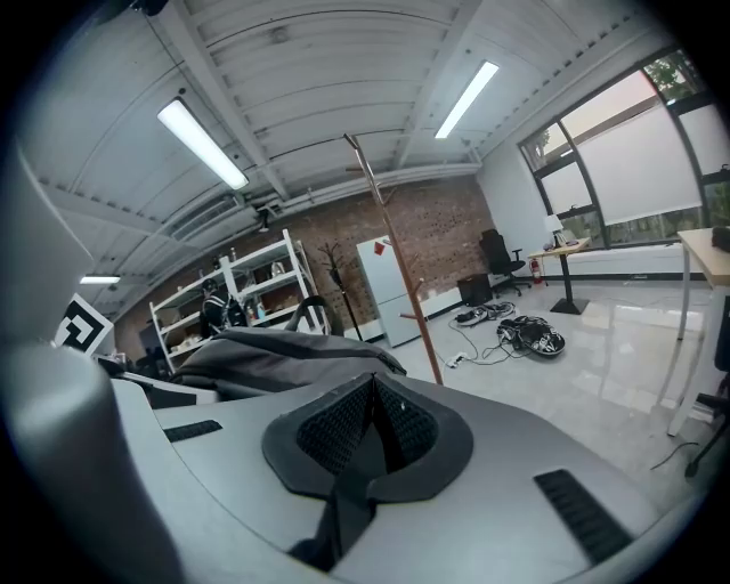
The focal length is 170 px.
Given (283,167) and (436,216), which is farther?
(436,216)

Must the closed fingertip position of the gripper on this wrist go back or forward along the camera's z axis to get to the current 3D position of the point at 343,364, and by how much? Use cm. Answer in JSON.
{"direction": "forward", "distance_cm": 7.6}

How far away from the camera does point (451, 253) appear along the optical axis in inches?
116.04

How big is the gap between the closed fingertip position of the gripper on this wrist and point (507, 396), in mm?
1331

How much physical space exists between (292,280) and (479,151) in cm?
414.6

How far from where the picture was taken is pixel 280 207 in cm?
224.2

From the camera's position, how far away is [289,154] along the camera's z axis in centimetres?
161.3

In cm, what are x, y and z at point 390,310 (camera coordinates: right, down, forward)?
(20.2, 24.3, 222.1)

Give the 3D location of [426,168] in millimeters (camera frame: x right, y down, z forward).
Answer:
(832, -2030, 2415)

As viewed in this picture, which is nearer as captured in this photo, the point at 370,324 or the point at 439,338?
the point at 439,338

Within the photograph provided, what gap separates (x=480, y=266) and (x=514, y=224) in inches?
43.25

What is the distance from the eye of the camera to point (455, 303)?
295.3 centimetres

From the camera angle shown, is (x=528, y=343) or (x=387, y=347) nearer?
(x=528, y=343)

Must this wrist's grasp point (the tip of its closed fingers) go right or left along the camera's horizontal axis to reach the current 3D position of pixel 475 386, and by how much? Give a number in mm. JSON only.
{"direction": "right", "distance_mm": 761}

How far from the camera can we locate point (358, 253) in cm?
213.8

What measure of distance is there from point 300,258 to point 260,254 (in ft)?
2.168

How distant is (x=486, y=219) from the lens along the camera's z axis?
3.066 metres

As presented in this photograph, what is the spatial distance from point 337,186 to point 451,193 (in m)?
2.185

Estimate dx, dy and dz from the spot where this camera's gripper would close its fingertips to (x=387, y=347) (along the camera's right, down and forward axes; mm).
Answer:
(180, 735, 2287)

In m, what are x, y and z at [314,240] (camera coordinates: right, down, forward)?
(-0.969, -0.830, 2.604)

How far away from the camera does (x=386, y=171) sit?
270.6 cm

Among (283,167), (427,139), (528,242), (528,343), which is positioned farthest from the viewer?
(528,242)

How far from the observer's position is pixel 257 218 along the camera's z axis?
2.241 m

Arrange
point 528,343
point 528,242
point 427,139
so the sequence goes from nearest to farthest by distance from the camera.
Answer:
point 528,343
point 427,139
point 528,242

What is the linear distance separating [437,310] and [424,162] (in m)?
2.782

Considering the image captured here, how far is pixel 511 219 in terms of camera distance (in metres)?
2.703

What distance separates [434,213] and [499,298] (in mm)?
1863
